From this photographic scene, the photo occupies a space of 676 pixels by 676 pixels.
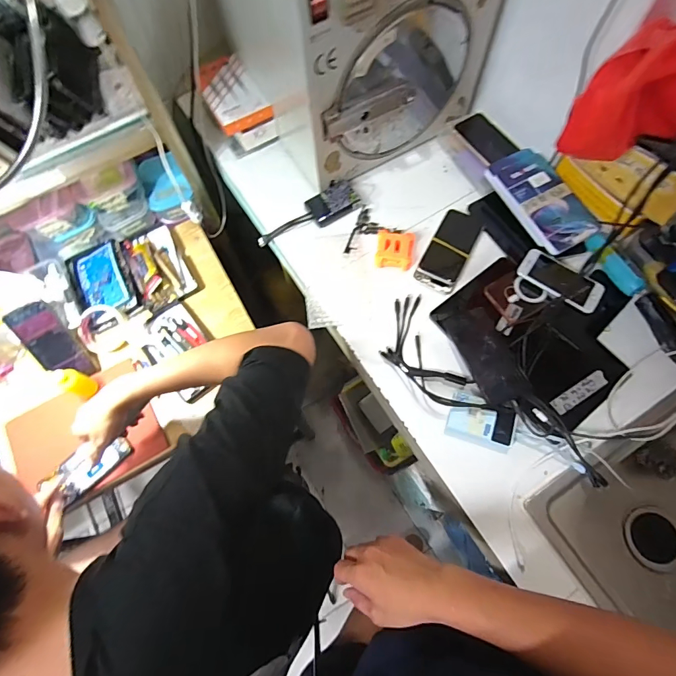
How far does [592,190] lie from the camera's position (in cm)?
67.3

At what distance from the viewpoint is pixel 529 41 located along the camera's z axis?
0.658 meters

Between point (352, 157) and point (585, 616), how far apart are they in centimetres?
72.3

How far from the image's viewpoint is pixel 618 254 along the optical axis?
66.5cm

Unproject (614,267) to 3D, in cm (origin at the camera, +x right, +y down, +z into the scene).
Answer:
(46.2, -11.9, 67.3)

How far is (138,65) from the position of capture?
0.608 metres

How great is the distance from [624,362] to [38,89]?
855 millimetres

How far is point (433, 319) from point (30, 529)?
0.593 metres

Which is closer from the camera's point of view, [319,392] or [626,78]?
[626,78]

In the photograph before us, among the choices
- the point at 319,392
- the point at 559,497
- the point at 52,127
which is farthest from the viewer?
the point at 319,392

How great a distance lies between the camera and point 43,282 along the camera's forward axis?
0.792 meters

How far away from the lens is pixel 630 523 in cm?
69.9

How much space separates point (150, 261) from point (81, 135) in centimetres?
24.2

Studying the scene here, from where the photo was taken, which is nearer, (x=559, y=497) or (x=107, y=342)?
(x=559, y=497)

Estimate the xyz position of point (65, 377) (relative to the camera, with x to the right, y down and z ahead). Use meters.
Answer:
(-0.466, 0.068, 0.689)

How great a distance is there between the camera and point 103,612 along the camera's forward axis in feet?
1.152

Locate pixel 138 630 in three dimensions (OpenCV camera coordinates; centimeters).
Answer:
(-17.8, 26.1, 36.0)

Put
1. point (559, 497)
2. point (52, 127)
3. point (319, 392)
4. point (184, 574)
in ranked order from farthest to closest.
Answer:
1. point (319, 392)
2. point (52, 127)
3. point (559, 497)
4. point (184, 574)

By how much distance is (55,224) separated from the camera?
32.48 inches

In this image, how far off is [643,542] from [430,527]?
2.016 ft

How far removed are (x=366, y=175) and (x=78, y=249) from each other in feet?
2.177

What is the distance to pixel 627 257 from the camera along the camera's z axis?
0.674m

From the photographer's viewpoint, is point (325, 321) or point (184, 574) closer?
point (184, 574)
